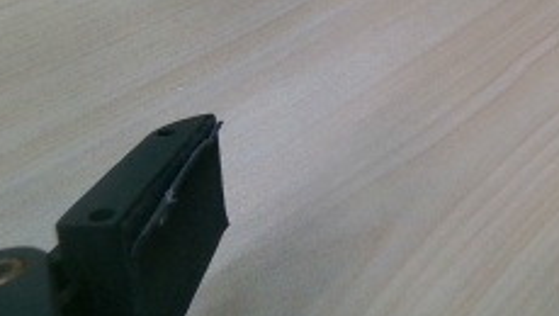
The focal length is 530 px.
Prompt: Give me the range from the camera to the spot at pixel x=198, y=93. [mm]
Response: It's 161 mm away.

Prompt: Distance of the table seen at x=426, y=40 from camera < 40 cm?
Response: Yep.

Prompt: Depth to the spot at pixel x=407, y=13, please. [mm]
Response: Looks like 181 mm.

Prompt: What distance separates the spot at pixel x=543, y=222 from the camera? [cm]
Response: Roughly 15.4 cm from the viewpoint.

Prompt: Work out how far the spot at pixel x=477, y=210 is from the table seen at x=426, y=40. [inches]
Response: It's about 2.4 in.

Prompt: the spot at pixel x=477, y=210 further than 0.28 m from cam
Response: Nope.

